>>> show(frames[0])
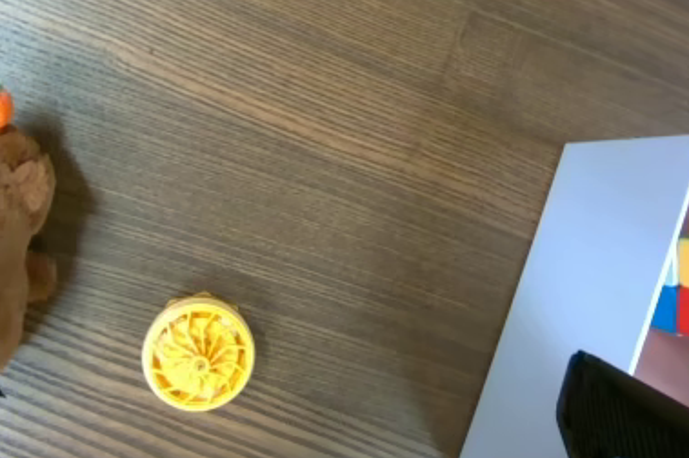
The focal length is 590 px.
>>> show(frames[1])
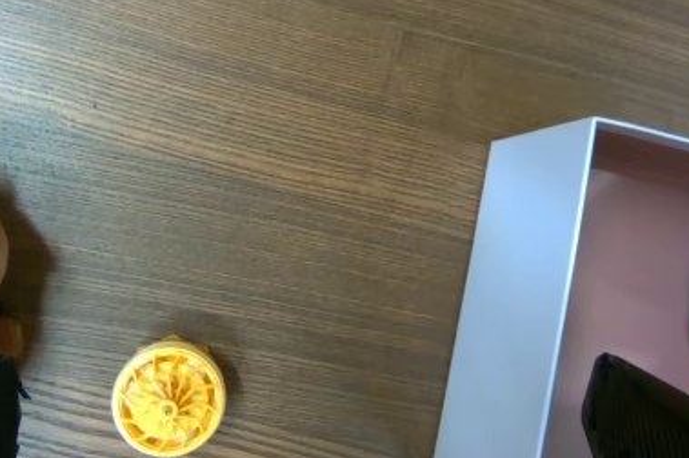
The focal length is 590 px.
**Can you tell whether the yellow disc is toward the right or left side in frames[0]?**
Left.

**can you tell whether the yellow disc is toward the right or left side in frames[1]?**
Left.

